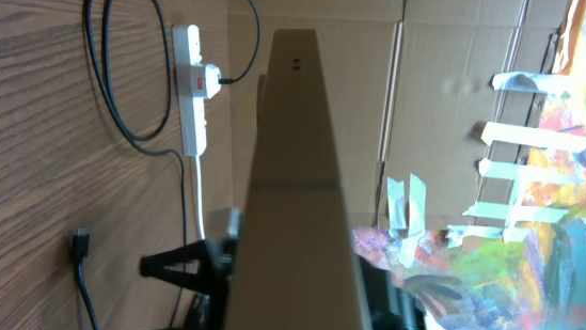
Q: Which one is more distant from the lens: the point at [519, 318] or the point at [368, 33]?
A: the point at [519, 318]
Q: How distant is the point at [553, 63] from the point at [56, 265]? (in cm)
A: 114.7 centimetres
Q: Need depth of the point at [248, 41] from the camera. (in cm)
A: 91.6 centimetres
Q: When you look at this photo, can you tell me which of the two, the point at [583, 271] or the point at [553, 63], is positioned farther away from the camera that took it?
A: the point at [583, 271]
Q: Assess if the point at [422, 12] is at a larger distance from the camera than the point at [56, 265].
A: yes
